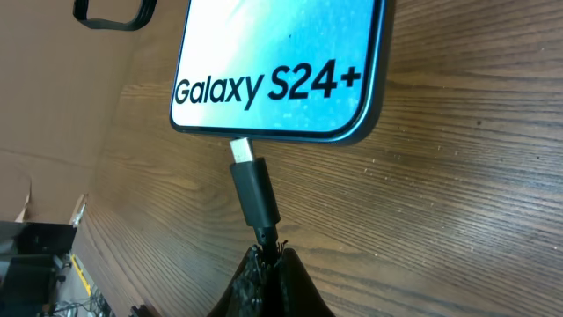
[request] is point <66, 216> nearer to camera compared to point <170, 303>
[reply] No
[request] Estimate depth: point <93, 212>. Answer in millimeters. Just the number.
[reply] 680
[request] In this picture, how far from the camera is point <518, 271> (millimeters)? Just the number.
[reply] 177
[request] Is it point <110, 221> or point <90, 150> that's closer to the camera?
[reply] point <110, 221>
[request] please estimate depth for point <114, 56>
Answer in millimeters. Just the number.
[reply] 731
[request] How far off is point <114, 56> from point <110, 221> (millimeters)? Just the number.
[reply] 422
